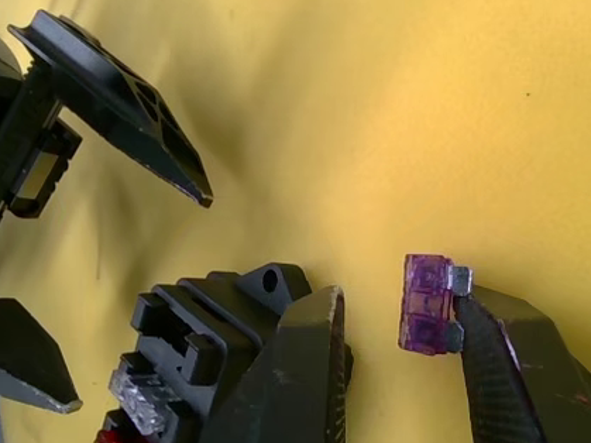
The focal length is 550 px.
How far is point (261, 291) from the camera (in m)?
0.134
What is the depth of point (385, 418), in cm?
11.5
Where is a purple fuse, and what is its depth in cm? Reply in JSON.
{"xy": [423, 304], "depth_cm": 9.9}
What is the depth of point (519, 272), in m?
0.099
